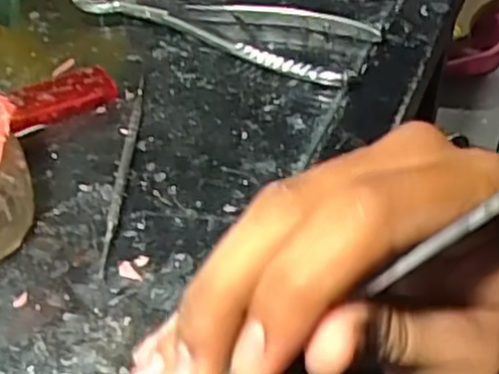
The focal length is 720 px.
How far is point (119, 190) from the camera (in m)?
0.35
